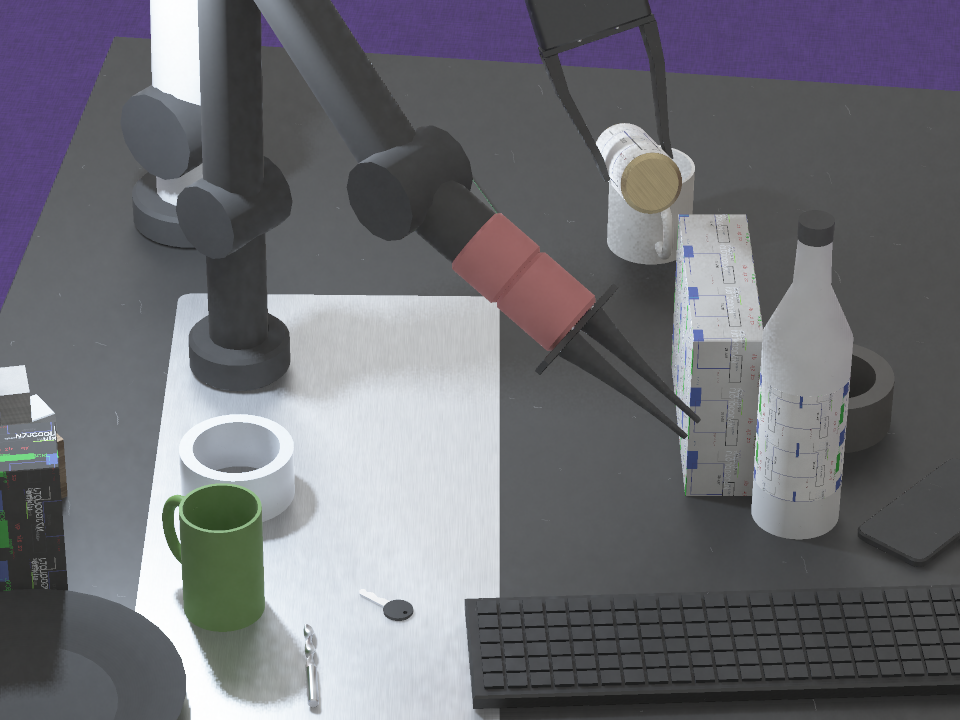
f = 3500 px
Q1. From the camera, how far is the box @ 716,353?
A1. Somewhere near 2.98m.

Q2. Please determine whether the mug @ 219,555 is closer to the camera than the spot at pixel 472,138. (yes/no)
A2. Yes.

Q3. How far off is the bottle @ 803,395 from whoever took this picture?
A3. That's 2.93m.

Q4. How much distance lies between the box @ 716,353 and the mug @ 219,555, point to point?
A4. approx 0.46m

